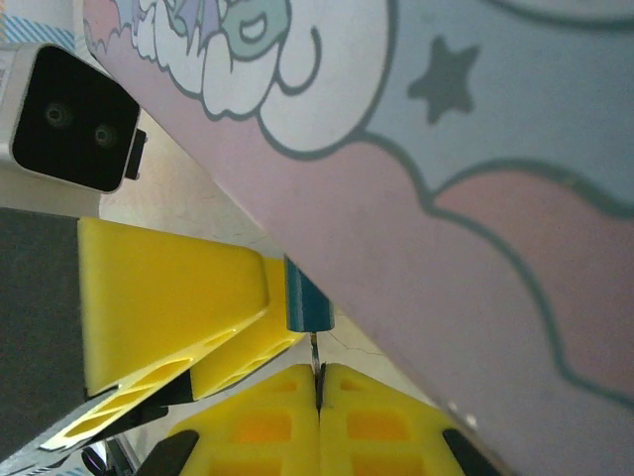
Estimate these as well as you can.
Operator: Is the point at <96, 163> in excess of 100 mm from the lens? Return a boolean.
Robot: True
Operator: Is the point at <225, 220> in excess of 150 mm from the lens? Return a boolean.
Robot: True
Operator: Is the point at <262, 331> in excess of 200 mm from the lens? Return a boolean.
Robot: False
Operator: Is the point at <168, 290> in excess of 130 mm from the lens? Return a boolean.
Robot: False
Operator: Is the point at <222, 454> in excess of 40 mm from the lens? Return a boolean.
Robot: True
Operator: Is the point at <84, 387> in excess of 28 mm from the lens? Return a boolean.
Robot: True
